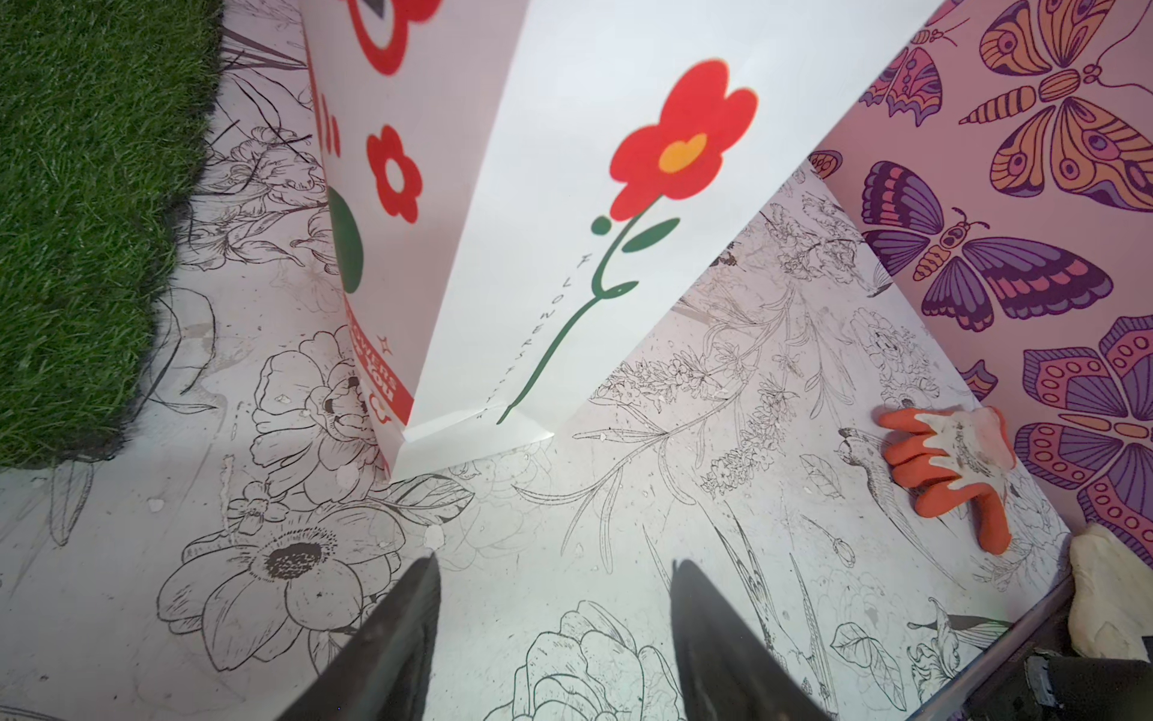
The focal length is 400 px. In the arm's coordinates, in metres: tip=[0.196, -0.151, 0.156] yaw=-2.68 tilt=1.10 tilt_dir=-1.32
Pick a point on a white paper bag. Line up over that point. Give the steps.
White paper bag: pixel (558, 146)
Where the gripper would land: (447, 612)
Offset right in the picture ≈ -0.023 m (measured in the arm's xy plane; from this camera angle, the point appears right of the landing spot)
Offset up in the picture ≈ 0.065 m
Picture right, in the arm's axes = (cos(yaw), sin(yaw)) = (cos(-2.68), sin(-2.68)) = (-0.895, -0.445)
Picture up, in the arm's axes = (-sin(yaw), cos(yaw)) = (0.445, -0.895)
Move = offset right × picture right + offset up × picture up = -0.023 × (-0.895, -0.445) + 0.065 × (0.445, -0.895) = (0.050, -0.048) m
Goal = tip + move = (0.196, -0.151) + (0.050, -0.048) = (0.246, -0.199) m
Distance to move = √(0.050² + (-0.048)²) = 0.069 m
Lined up to begin with (within 0.02 m)? 0.069 ≥ 0.02, so no
